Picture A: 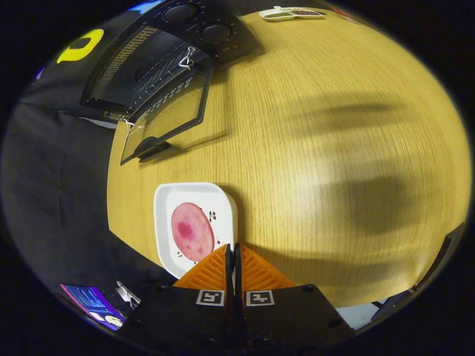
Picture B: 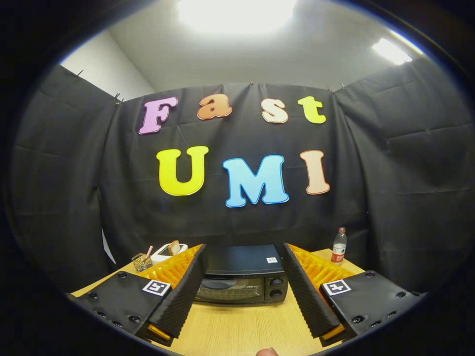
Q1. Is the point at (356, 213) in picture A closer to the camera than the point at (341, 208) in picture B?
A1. Yes

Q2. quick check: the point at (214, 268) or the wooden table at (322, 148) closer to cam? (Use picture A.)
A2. point at (214, 268)

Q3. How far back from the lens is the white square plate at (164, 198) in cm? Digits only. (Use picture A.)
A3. 21

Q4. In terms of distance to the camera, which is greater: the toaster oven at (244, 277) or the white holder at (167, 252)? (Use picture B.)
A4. white holder

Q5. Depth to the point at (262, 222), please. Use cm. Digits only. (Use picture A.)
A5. 15

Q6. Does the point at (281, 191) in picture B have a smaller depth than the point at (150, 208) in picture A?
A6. No

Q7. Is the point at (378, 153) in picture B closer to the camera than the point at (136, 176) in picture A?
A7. No

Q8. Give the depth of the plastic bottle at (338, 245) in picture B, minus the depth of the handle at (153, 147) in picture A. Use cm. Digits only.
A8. 31

